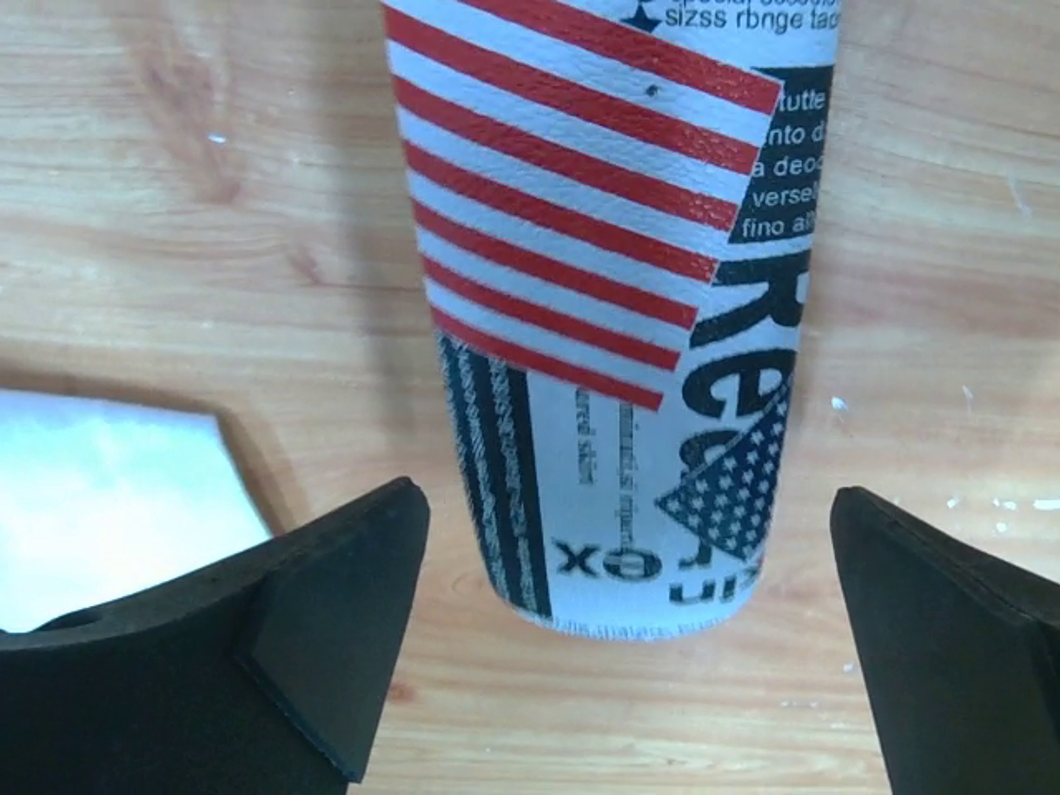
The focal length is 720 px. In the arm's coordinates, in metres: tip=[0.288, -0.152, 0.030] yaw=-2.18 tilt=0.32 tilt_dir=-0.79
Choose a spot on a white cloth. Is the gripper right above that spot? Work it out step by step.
White cloth: at (47, 499)
Where the gripper would land: (622, 436)
Gap right in the picture ≈ -0.123 m
Gap up in the picture ≈ -0.002 m
Picture right, in the arm's axes = (cos(yaw), sin(yaw)) = (cos(-2.18), sin(-2.18)) = (-0.572, -0.820)
Picture up, in the arm's axes = (-sin(yaw), cos(yaw)) = (0.820, -0.572)
Move = gap right × picture right + gap up × picture up = -0.123 × (-0.572, -0.820) + (-0.002) × (0.820, -0.572) = (0.069, 0.102) m
New position = tip + move = (0.288, -0.152) + (0.069, 0.102) = (0.357, -0.050) m
Distance to move = √(0.069² + 0.102²) = 0.123 m
Lined up (within 0.02 m)? 0.123 ≥ 0.02, so no
